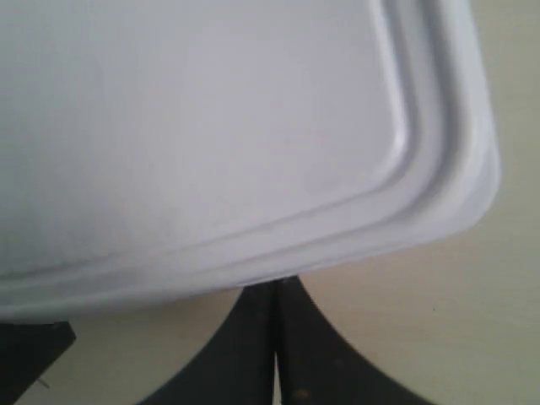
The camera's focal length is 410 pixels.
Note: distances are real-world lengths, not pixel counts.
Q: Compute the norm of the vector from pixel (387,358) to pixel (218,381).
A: 111 mm
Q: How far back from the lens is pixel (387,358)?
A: 159 mm
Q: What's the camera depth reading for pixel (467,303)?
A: 146 mm
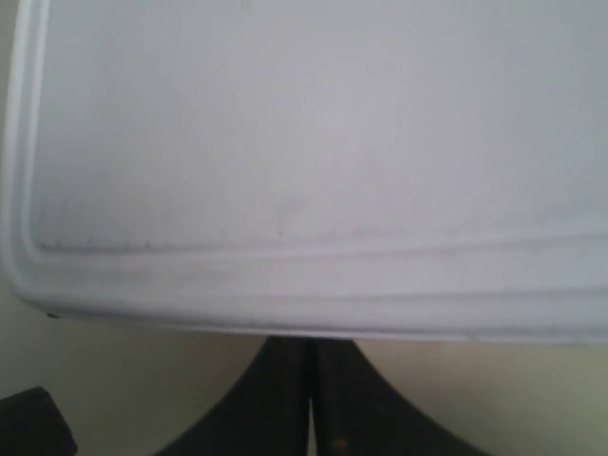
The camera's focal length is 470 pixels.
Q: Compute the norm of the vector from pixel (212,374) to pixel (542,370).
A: 123 mm
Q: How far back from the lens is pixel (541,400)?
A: 129 mm
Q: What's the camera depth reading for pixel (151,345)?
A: 213 mm
